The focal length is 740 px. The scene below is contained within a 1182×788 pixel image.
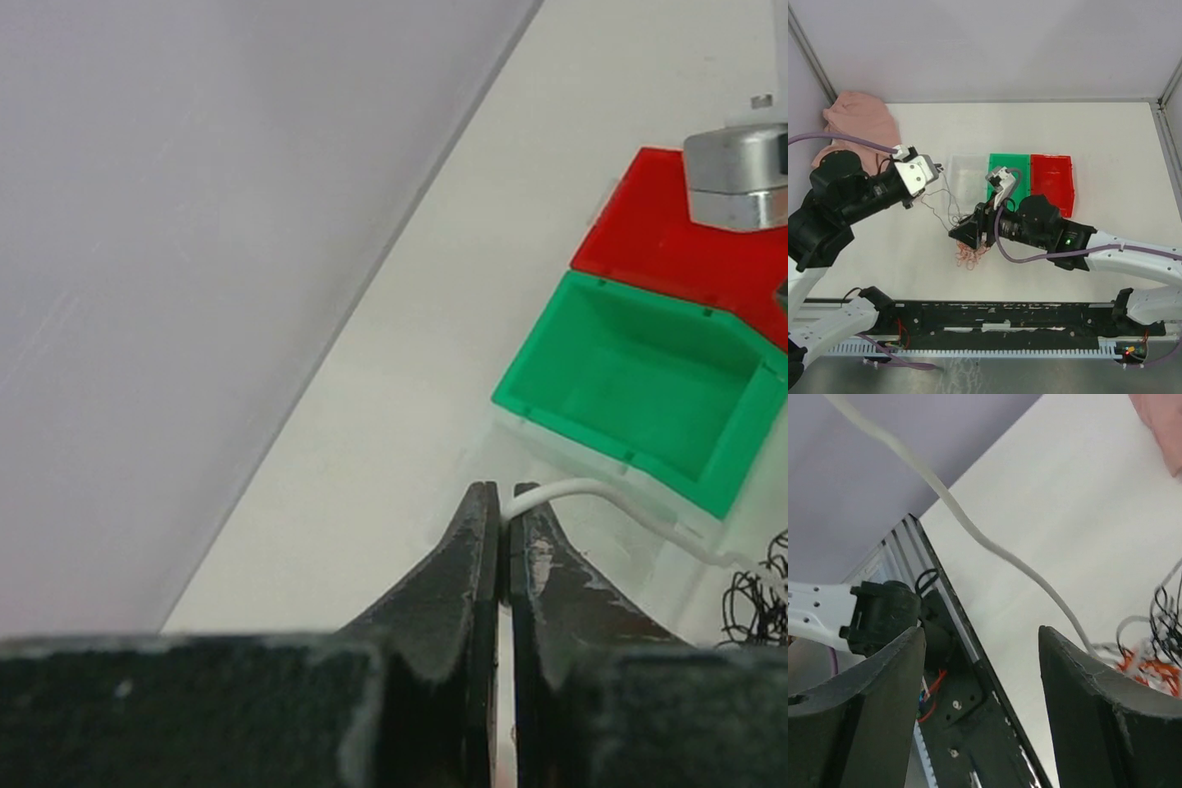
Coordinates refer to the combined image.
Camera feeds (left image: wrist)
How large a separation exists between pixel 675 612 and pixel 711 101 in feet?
1.519

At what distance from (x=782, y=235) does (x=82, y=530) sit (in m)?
0.647

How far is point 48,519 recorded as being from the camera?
2.255 ft

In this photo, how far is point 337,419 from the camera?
2.462 feet

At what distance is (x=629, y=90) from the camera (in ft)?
2.335

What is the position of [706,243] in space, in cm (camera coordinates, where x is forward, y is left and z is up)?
(57.9, -25.7, 12.4)

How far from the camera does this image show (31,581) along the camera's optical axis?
0.692 meters

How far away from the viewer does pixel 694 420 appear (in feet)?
1.719

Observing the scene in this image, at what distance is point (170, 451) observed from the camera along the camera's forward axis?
0.743 metres

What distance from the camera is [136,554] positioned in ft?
2.459

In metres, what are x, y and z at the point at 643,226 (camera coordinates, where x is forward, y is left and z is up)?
(0.583, -0.204, 0.137)

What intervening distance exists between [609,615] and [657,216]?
0.570m

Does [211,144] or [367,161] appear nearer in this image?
[211,144]

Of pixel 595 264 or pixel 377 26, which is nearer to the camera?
pixel 595 264

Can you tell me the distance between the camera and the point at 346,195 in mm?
792

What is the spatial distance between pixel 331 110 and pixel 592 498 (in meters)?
0.463

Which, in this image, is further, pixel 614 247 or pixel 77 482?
pixel 77 482
